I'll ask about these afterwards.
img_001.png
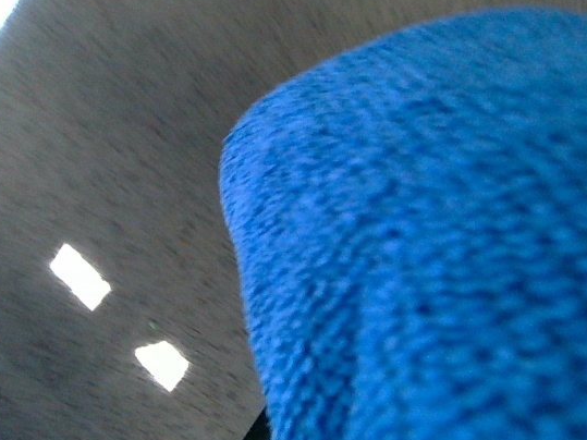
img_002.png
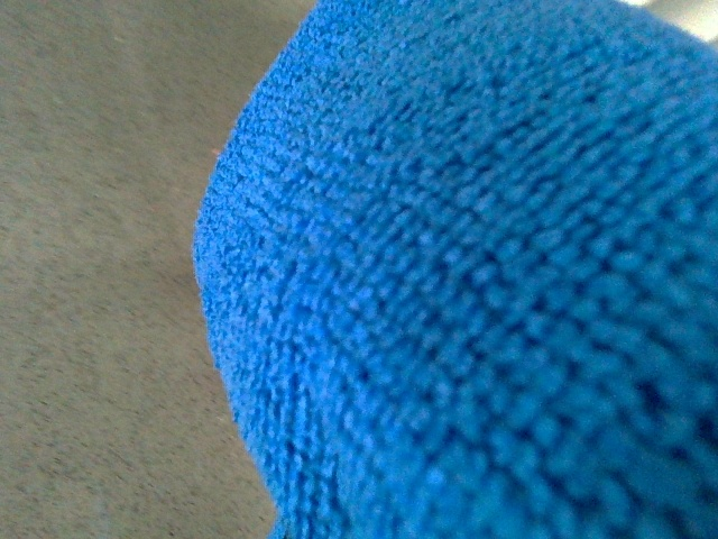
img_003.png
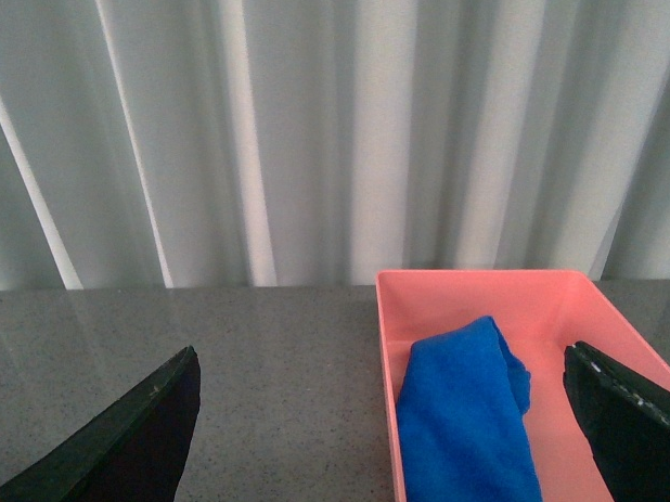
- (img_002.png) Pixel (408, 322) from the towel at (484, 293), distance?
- 1.5 cm
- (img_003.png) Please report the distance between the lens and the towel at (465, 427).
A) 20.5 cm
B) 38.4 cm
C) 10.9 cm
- B
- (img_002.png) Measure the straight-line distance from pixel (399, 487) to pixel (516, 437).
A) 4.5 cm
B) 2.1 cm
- B
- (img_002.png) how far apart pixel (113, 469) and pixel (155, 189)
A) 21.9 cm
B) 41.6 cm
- A
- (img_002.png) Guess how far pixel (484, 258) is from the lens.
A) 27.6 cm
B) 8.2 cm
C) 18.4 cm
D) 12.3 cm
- B
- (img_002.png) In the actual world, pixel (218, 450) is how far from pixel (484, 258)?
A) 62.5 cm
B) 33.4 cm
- B
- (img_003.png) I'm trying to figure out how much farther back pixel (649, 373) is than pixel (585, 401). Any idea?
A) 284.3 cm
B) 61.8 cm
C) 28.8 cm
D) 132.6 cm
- C
